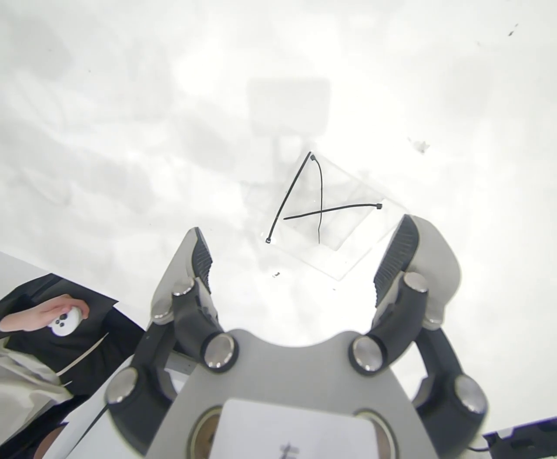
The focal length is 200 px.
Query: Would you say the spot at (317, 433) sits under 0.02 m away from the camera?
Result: no
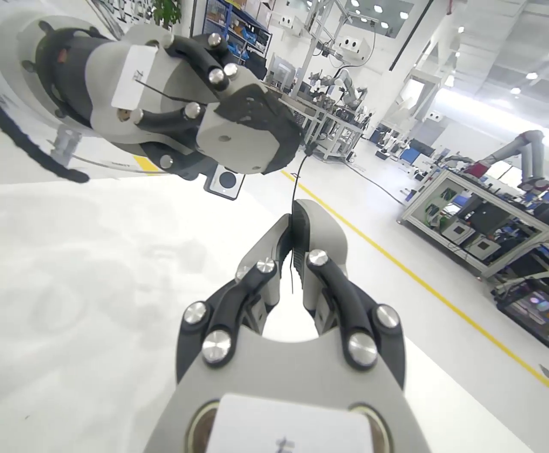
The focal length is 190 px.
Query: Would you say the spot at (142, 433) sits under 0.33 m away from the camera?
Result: yes
